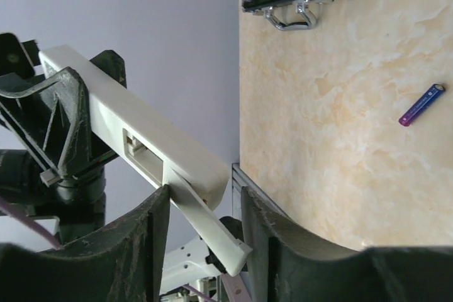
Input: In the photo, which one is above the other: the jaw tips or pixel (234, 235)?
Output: The jaw tips.
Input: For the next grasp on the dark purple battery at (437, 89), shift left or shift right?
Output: Right.
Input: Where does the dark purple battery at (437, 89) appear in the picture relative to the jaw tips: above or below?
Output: Above.
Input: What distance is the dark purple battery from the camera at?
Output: Approximately 22.0 centimeters.
